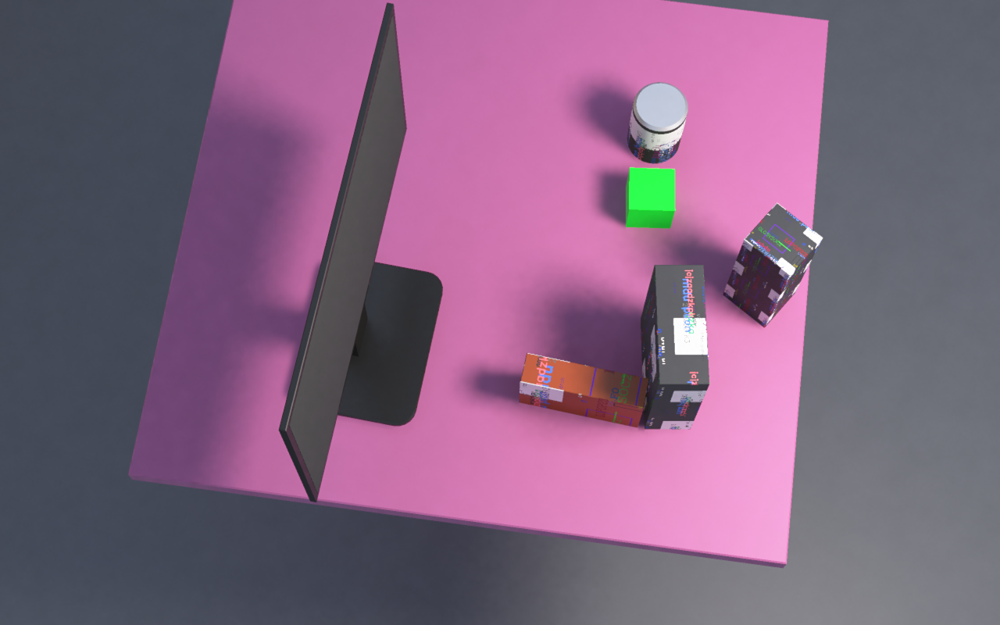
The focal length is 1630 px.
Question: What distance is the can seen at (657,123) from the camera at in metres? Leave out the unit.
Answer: 2.2

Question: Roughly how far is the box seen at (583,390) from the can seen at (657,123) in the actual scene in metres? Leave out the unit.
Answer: 0.4

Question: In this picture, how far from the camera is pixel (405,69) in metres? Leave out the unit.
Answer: 2.3

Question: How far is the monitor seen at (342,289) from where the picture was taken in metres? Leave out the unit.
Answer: 1.9

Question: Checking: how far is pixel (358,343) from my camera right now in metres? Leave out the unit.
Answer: 2.1

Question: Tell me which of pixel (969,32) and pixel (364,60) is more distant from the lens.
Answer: pixel (969,32)

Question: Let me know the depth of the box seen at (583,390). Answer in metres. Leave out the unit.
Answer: 2.1

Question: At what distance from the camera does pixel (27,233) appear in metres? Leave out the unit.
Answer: 3.1

